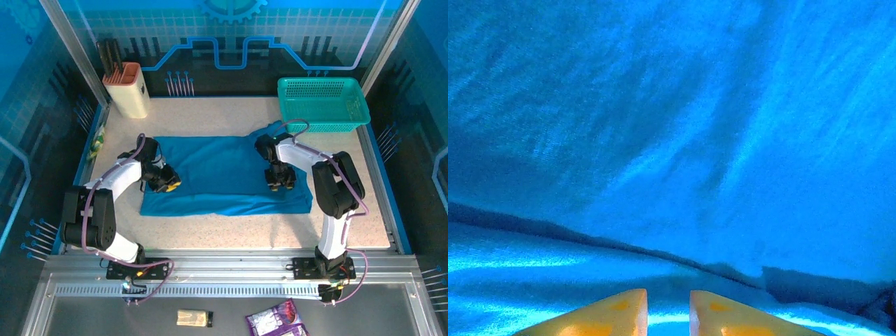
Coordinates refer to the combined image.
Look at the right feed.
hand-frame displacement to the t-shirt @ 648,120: Left 0.007 meters, then up 0.044 meters, then forward 0.045 meters.
